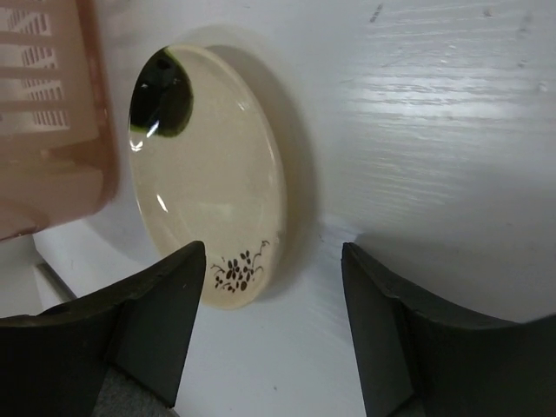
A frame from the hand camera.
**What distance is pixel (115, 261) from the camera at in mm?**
369 mm

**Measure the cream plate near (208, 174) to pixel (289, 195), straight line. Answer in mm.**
63 mm

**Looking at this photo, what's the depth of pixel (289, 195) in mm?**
166 mm

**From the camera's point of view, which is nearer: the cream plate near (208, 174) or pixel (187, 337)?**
Pixel (187, 337)

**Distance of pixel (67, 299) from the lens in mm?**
579 mm

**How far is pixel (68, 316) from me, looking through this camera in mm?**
68 mm

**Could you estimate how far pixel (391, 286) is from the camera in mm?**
93 mm

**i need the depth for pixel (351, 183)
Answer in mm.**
140 mm

